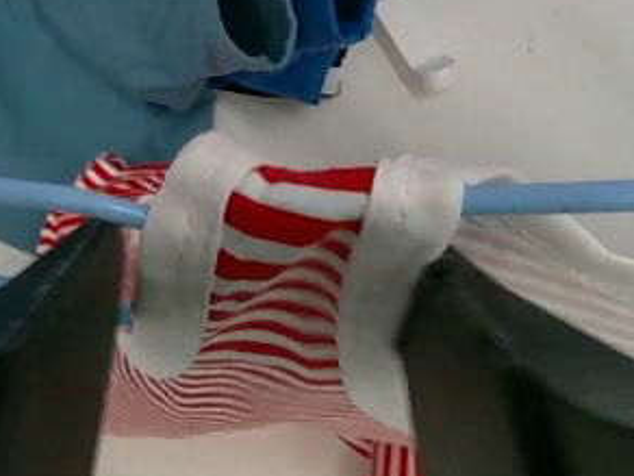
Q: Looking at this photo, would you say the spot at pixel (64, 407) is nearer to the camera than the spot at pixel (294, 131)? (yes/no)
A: Yes
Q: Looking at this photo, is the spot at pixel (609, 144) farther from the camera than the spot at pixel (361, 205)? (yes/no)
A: Yes
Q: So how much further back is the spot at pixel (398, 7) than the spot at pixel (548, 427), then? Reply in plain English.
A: Something like 52.3cm.
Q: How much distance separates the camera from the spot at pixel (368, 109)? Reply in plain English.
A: Depth: 58.6cm.
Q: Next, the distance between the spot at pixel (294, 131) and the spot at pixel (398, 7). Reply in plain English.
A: roughly 12.2cm
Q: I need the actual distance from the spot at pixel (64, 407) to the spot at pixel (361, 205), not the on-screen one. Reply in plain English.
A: The distance is about 5.4cm.
